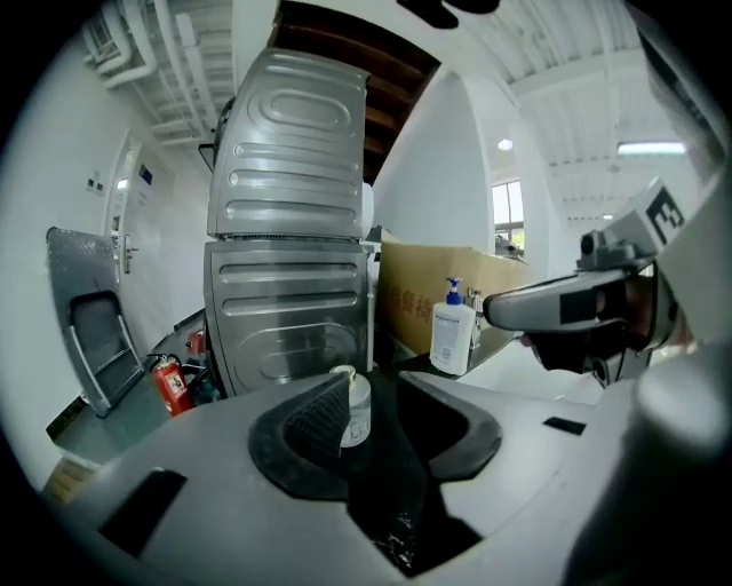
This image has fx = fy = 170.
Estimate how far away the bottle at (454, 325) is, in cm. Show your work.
Physical span ≈ 8.4 cm
Edges: (432, 322), (473, 329)
Span in pixels = sqrt((473 - 432)^2 + (329 - 322)^2) = 42 px
Depth = focal length * physical span / span in pixels = 170 * 8.4 / 42 = 34.0 cm
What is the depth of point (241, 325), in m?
0.421
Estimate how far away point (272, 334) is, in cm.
46.7
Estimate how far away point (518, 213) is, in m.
4.425
